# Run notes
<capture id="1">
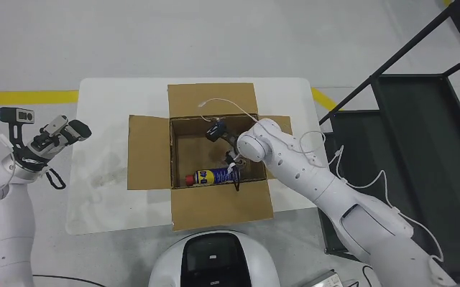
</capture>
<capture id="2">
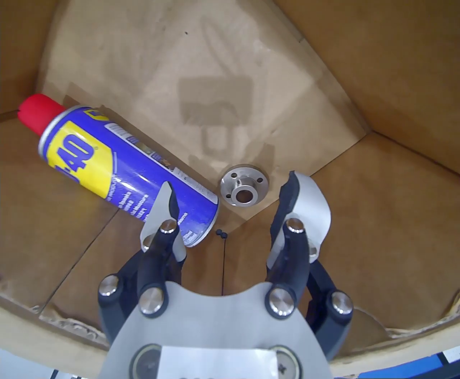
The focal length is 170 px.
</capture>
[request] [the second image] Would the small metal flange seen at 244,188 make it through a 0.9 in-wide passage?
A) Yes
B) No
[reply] B
